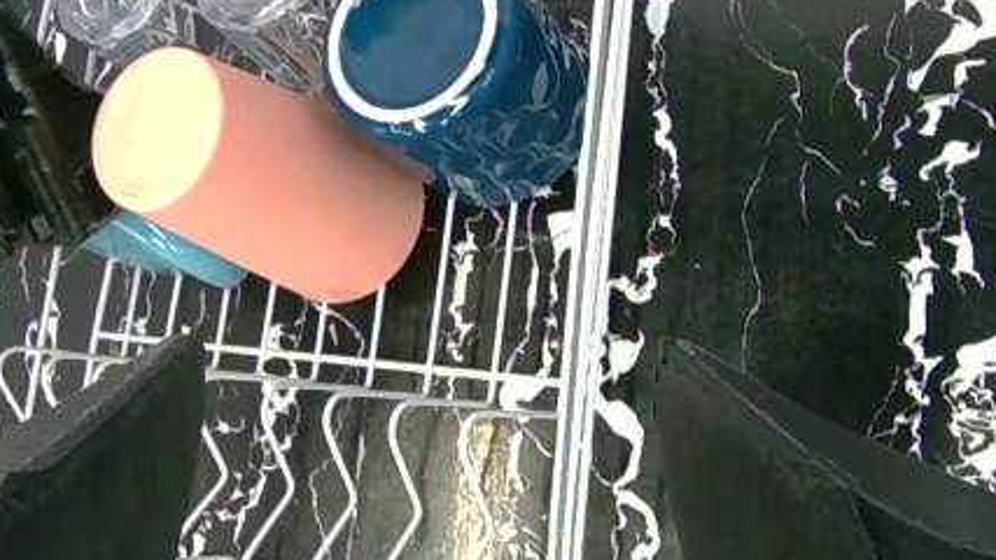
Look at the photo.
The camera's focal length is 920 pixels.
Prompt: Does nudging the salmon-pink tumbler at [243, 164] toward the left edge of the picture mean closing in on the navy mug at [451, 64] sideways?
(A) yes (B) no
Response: B

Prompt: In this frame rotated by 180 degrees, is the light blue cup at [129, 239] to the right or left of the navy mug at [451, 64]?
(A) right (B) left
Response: A

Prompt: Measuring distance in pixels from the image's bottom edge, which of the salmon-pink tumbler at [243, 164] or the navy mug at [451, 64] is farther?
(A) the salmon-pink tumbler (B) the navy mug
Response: B

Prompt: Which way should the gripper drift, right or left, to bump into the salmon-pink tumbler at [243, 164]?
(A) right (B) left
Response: B

